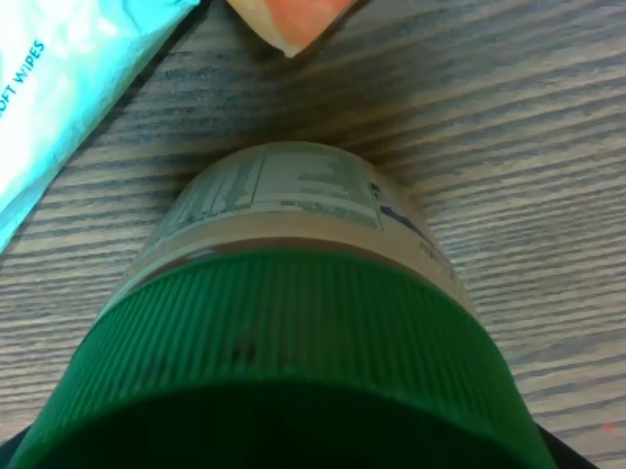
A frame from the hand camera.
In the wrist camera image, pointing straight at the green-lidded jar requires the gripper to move up.
